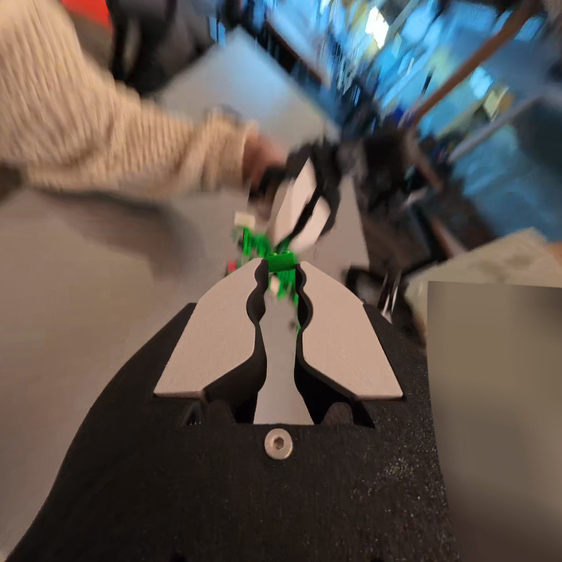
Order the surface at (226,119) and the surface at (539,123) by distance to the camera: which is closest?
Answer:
The surface at (226,119)
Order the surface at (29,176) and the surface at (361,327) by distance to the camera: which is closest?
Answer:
The surface at (361,327)
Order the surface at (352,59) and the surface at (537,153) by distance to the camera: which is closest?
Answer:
The surface at (537,153)
